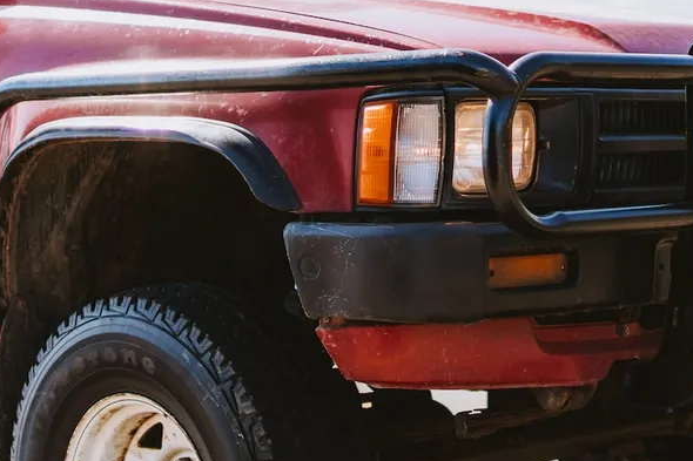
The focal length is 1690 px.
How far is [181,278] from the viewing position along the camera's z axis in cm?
390

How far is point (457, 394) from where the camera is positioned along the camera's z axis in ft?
23.2

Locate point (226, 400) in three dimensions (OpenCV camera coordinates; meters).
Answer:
(-0.23, 0.32, 3.19)

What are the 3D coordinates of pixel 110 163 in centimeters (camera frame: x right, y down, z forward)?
(-51, -14, 369)

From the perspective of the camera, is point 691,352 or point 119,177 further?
point 119,177

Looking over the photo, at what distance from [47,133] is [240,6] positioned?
473 mm

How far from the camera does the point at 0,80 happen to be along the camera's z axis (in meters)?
3.87

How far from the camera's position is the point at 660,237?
10.3ft

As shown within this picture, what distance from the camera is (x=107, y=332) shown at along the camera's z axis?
3431 millimetres

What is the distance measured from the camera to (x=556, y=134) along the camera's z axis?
3.07 m

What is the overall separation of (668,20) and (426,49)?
770 mm

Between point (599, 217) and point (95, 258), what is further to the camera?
point (95, 258)

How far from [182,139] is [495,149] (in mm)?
701

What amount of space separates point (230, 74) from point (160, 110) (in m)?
0.24

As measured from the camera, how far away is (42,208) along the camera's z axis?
375cm

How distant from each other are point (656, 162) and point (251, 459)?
0.95 metres

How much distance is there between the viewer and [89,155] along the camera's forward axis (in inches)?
145

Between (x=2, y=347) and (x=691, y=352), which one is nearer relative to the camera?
(x=691, y=352)

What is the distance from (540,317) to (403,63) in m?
0.55

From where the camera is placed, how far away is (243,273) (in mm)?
3904

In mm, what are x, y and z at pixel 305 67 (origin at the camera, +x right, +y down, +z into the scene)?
(-72, -293, 3048)
